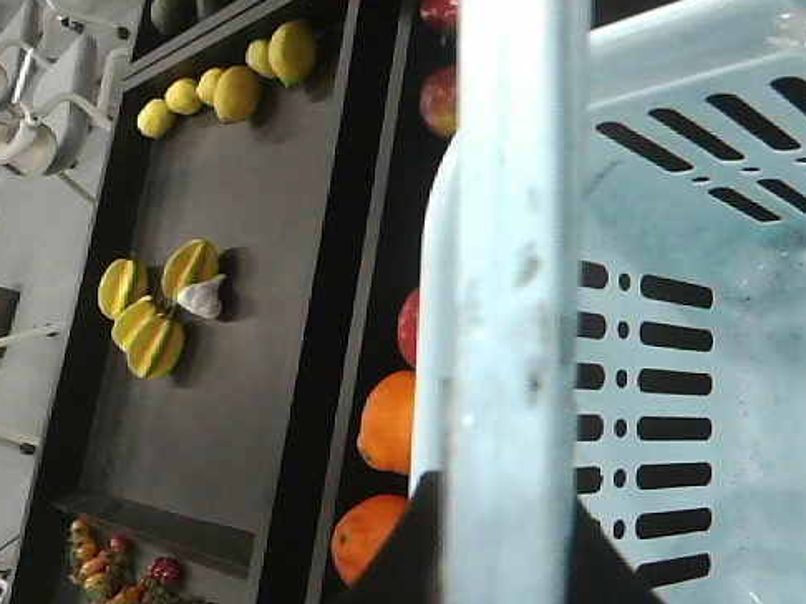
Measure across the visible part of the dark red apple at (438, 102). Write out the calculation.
Actual span: about 6.5 cm
Opposite edges: (438, 68), (438, 135)
Apparent span = 135 - 68 = 67 px
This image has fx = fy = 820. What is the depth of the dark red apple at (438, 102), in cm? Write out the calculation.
Distance = focal length * actual span / apparent span = 820 * 6.5 / 67 = 79.6 cm
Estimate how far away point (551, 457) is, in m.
0.080
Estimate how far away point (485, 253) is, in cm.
8.5
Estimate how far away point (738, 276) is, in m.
0.323
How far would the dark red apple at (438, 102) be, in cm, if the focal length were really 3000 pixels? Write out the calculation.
Distance = focal length * actual span / apparent span = 3000 * 6.5 / 67 = 291.0 cm
